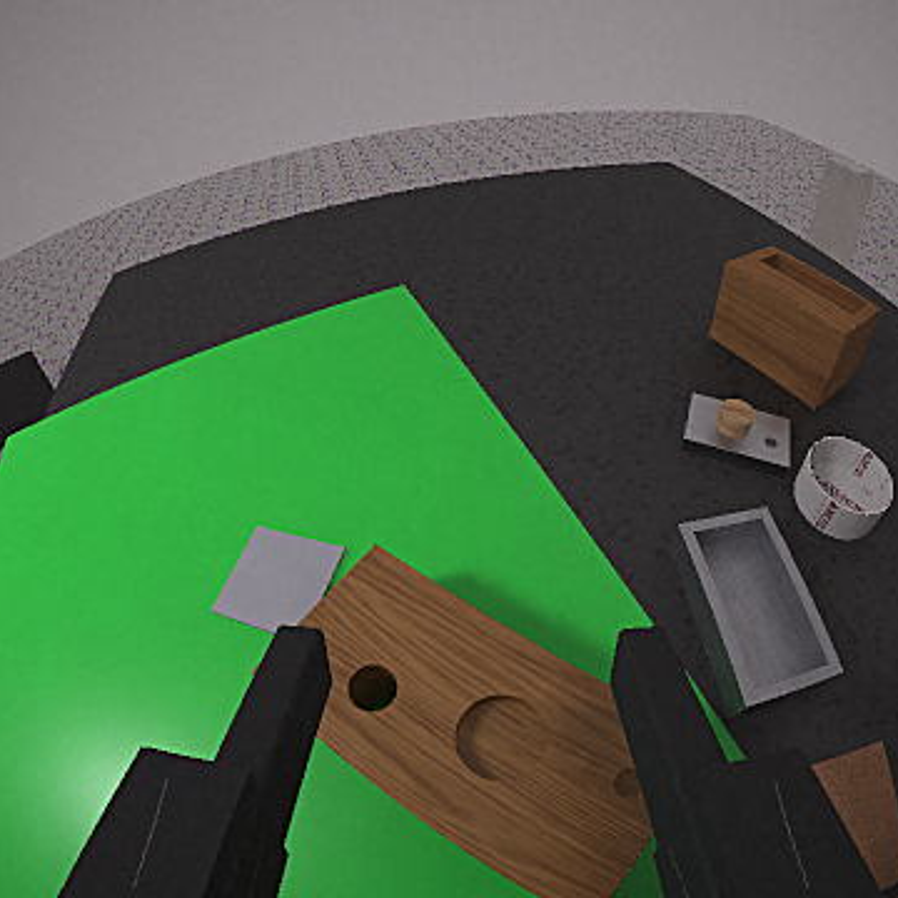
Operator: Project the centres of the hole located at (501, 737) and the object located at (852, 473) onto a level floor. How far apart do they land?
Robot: 23.6 centimetres
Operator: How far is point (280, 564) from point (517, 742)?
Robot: 15.4 centimetres
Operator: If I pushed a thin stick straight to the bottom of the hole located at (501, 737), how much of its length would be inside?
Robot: 0.6 centimetres
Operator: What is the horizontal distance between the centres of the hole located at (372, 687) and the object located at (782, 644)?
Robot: 16.9 centimetres
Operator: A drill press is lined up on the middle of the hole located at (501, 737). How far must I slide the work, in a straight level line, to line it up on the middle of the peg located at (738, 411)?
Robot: 22.8 centimetres
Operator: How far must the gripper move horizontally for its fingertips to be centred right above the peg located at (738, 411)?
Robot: 22.9 centimetres
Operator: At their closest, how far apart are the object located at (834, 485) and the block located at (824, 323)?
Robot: 5.2 centimetres
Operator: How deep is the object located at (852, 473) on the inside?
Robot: 2.0 centimetres
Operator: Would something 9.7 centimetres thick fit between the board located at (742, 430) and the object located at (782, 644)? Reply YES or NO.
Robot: NO
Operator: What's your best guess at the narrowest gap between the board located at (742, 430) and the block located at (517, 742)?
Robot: 16.3 centimetres
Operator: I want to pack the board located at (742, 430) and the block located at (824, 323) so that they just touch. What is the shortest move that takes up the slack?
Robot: 3.9 centimetres
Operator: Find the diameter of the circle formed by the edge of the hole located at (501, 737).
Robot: 3.2 centimetres
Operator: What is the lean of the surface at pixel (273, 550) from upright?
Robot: 90°
